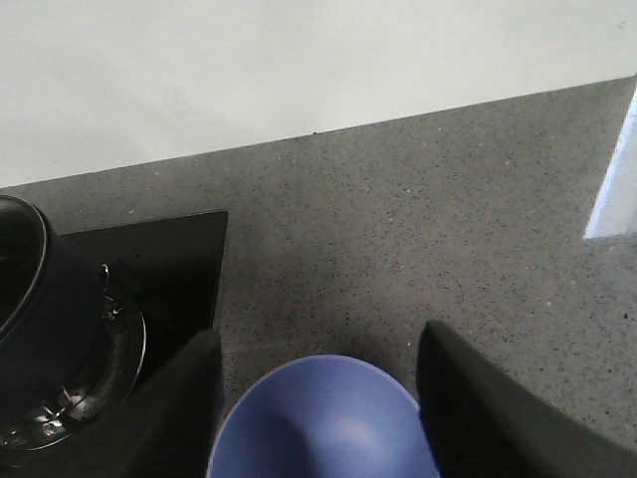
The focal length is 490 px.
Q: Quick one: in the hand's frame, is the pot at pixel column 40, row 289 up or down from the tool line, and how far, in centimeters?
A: You'd move 9.0 cm down.
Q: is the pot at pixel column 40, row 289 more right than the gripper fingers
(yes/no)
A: no
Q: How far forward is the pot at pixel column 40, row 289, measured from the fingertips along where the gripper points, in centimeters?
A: It's 21.2 cm.
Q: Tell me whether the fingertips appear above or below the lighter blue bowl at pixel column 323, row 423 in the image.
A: The fingertips appear above the lighter blue bowl at pixel column 323, row 423 in the image.
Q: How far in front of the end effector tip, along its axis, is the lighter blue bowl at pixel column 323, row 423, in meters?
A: Around 0.199 m to go.
